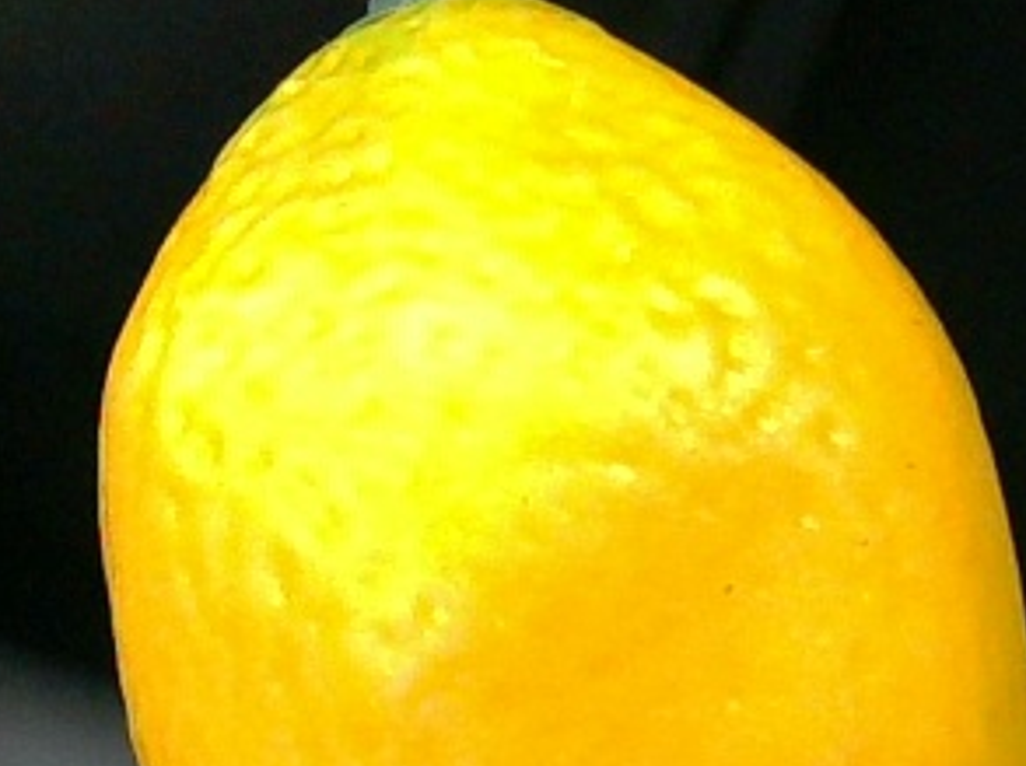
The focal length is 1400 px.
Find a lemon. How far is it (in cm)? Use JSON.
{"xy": [583, 645], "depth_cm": 6.4}
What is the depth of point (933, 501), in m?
0.071
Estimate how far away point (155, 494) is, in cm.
7.2
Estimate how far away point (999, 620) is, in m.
0.074
